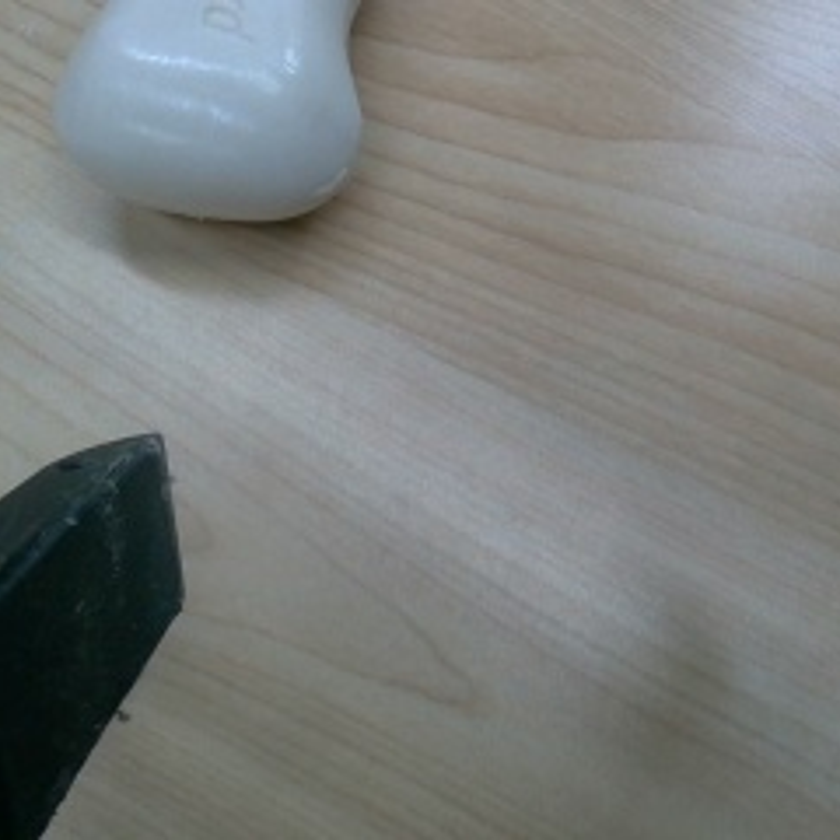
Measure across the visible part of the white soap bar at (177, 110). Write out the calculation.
Physical span ≈ 4.8 cm
Endpoints: (57, 110), (358, 110)
Span in the image = 358 - 57 = 301 px
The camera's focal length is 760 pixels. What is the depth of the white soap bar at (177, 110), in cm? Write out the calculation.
Depth = focal length × physical span / span in the image = 760 × 4.8 / 301 = 12.1 cm
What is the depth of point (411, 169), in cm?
15.3
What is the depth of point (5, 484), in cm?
12.0
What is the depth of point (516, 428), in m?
0.133
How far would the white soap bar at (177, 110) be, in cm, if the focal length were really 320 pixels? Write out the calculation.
Depth = focal length × physical span / span in the image = 320 × 4.8 / 301 = 5.1 cm
